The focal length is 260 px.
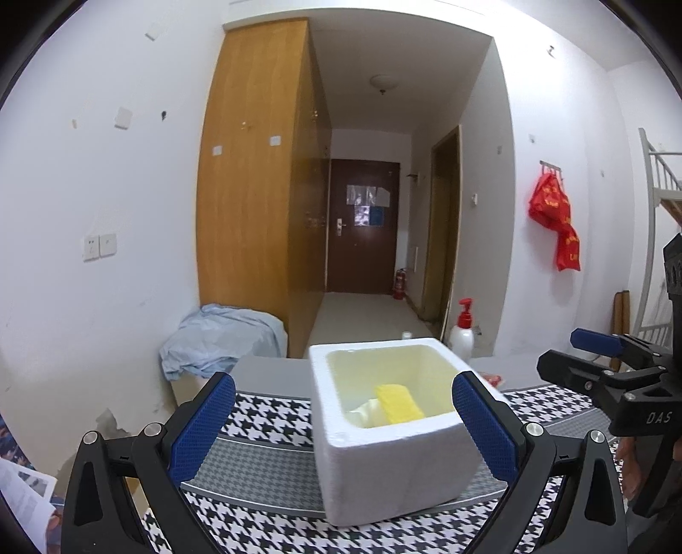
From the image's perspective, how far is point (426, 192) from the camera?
2.89 meters

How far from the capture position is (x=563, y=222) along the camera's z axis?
1.09 metres

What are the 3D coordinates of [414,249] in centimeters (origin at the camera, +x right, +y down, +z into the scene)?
(97.1, -63.9, 342.6)

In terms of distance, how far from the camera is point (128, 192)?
2.501 feet

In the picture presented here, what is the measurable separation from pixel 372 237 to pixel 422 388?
145.34 inches

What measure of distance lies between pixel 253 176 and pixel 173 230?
0.54 metres

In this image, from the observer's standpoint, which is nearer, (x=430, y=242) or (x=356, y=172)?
(x=430, y=242)

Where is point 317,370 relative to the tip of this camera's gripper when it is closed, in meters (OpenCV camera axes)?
(-0.027, 0.044, 0.143)

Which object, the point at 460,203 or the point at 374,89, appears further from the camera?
the point at 374,89

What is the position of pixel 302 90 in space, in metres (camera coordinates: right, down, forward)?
(-0.253, -1.297, 1.266)

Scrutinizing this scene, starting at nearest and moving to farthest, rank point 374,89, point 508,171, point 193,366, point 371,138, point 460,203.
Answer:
point 193,366 → point 508,171 → point 460,203 → point 374,89 → point 371,138

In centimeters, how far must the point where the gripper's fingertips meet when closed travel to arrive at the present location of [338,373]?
20.8

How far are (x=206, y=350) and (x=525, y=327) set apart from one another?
1.83 metres

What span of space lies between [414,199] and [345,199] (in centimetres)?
101.1

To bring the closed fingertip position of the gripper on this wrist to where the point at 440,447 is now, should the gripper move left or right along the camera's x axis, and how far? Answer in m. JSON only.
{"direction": "right", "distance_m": 0.085}

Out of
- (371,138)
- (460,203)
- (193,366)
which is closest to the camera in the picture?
(193,366)

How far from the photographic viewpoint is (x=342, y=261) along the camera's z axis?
3969 mm

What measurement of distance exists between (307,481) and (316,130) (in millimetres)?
2484

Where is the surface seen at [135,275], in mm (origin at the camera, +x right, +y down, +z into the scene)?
(-911, -96, 887)

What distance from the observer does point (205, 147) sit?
4.063ft

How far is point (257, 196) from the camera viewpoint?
4.363 feet

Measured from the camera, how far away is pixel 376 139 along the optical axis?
347.4 centimetres

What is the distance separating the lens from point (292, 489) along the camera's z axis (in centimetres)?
26.9

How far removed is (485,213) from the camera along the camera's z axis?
1559mm

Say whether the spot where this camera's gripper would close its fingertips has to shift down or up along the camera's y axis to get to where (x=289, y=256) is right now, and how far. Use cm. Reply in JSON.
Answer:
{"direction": "up", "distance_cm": 26.4}

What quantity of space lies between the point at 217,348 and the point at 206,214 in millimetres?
805

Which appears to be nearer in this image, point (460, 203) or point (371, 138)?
point (460, 203)
